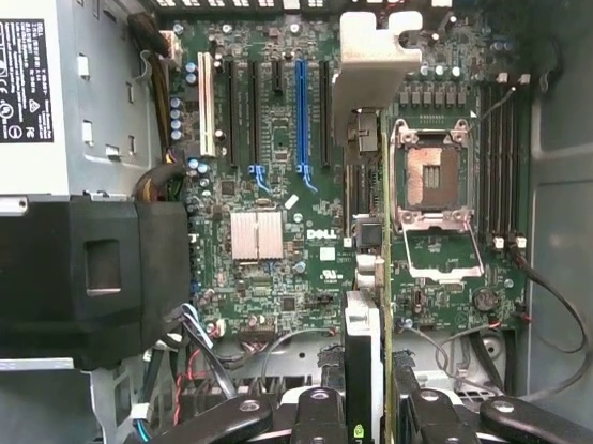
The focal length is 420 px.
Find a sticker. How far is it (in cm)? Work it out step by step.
Pixel: (20, 82)
Edges: (26, 19), (26, 142)
Span in pixels = 142 - 19 = 123 px
Real span: about 6.4 cm
Distance from the camera = focal length * real span / span in pixels = 420 * 6.4 / 123 = 21.9 cm
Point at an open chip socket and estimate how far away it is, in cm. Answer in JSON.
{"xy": [435, 179], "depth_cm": 38.1}
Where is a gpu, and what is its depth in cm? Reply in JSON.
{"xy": [361, 361], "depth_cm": 12.7}
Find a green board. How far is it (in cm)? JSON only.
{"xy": [268, 285], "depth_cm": 38.2}
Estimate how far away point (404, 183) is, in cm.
37.9
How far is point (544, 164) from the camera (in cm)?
36.5
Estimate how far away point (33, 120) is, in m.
0.224
